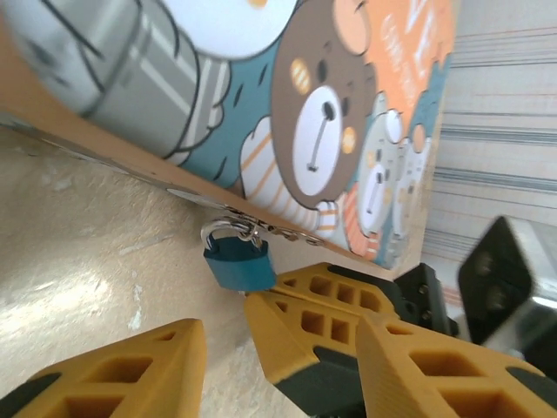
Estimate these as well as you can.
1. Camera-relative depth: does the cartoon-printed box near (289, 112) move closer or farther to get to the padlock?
Farther
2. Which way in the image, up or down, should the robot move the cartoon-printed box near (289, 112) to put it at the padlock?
Down
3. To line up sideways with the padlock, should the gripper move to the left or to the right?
Left
